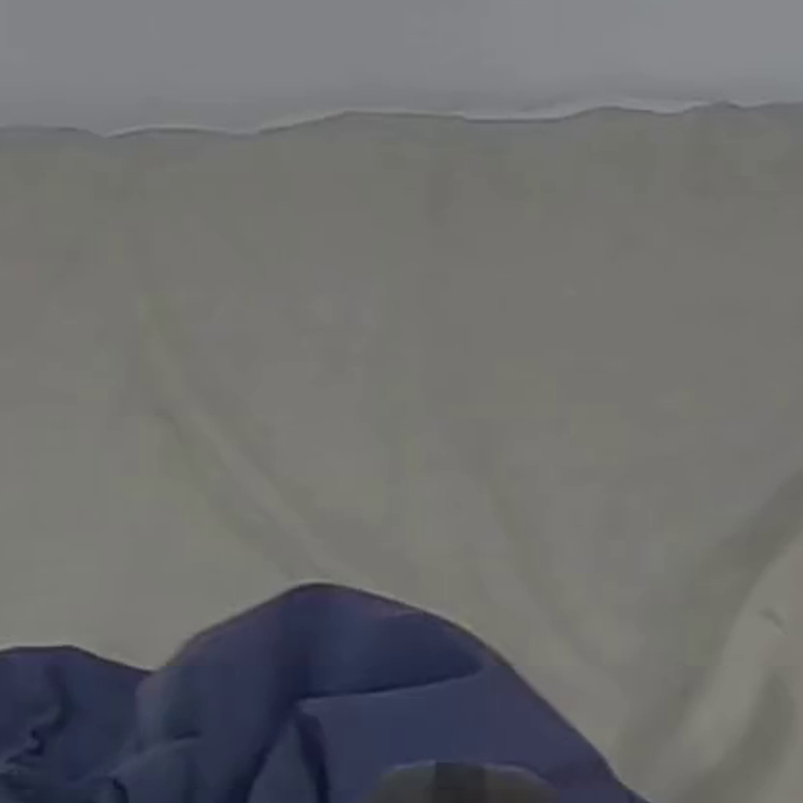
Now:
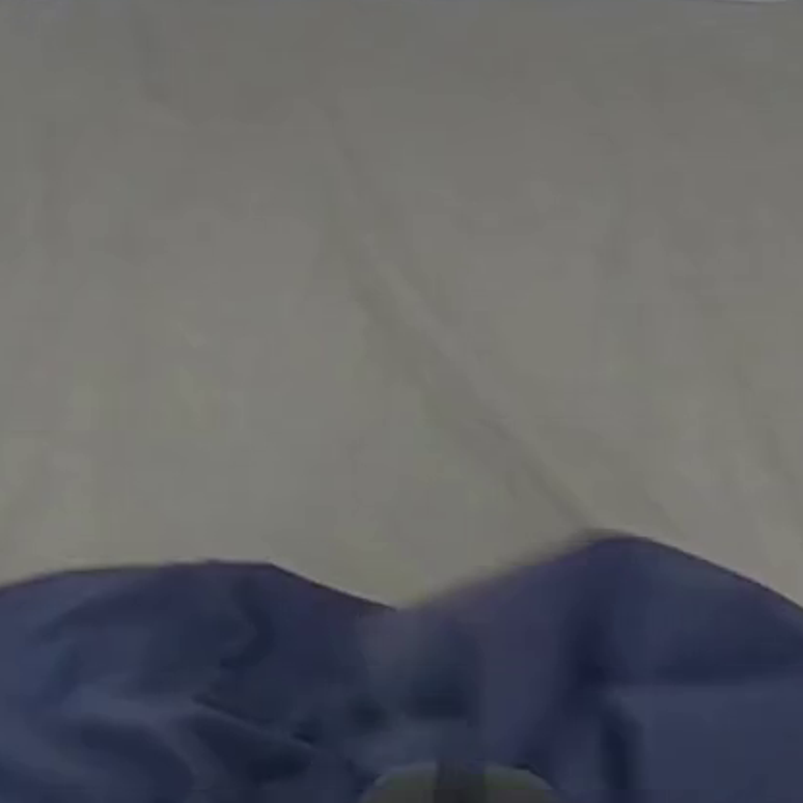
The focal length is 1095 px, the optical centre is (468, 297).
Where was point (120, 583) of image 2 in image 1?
out of view
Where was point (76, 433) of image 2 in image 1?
out of view
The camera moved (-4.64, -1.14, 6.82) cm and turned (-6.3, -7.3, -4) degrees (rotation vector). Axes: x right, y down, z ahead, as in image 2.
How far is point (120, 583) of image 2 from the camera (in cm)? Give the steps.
Match in image 1: out of view, so can't triangulate
Depth by eye ≈ 40.5 cm
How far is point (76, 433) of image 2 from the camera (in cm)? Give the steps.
Match in image 1: out of view, so can't triangulate
Depth by eye ≈ 48.8 cm
